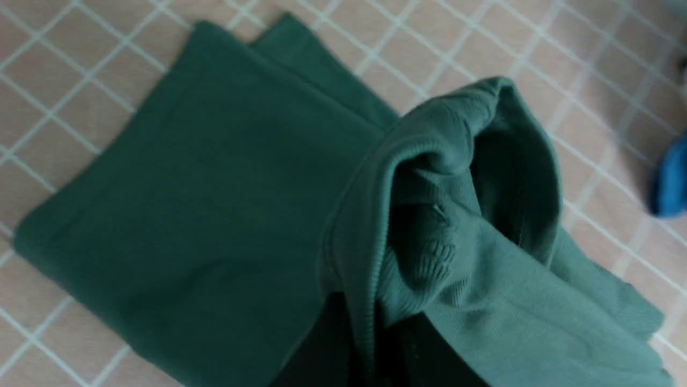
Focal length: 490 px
distance camera the point at (65, 349)
[inches]

12

Looking at this photo, is the point at (227, 147) or the point at (444, 21) farther from where the picture was taken?

point at (444, 21)

I need the actual distance from the point at (444, 21) to the point at (643, 203), not the on-screen one. [inches]

9

Could you estimate how far the point at (617, 42) is from the camera? [inches]

17

